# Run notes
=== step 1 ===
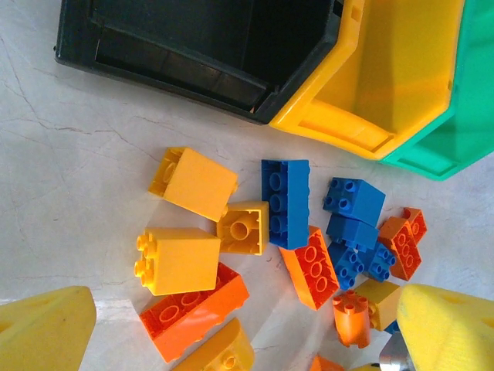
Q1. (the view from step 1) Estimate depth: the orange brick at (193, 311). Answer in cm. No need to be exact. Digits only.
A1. 18

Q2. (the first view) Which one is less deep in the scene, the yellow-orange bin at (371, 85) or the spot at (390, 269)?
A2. yellow-orange bin at (371, 85)

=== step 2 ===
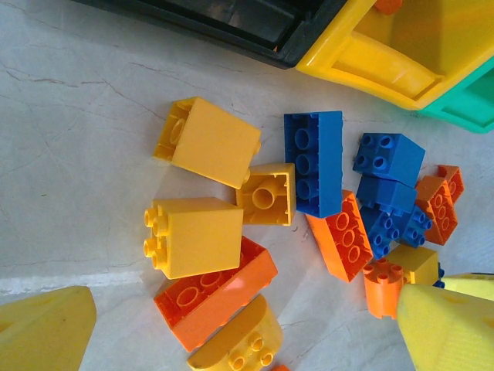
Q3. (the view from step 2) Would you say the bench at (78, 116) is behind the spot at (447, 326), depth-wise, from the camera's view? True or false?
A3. true

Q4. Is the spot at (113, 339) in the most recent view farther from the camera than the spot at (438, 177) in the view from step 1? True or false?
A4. false

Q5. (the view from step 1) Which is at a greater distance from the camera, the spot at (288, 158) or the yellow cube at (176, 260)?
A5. spot at (288, 158)

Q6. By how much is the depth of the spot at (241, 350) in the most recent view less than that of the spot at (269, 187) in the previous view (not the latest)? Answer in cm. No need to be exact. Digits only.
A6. 5

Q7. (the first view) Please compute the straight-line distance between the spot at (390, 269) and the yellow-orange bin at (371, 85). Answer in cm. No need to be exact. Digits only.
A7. 20

